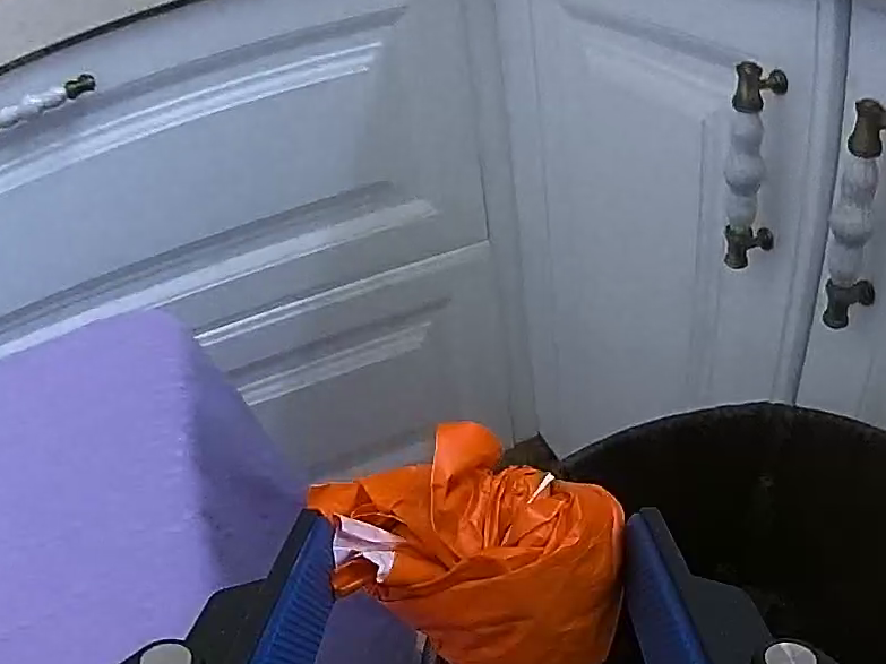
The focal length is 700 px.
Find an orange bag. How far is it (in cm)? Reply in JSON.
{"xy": [508, 560], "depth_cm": 10.7}
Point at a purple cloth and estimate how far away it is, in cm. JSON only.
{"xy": [49, 514], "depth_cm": 20.6}
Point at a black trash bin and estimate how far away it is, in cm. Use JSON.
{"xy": [866, 550], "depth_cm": 30.6}
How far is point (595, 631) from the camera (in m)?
0.112
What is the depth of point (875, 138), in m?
0.254
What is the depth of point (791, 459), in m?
0.309
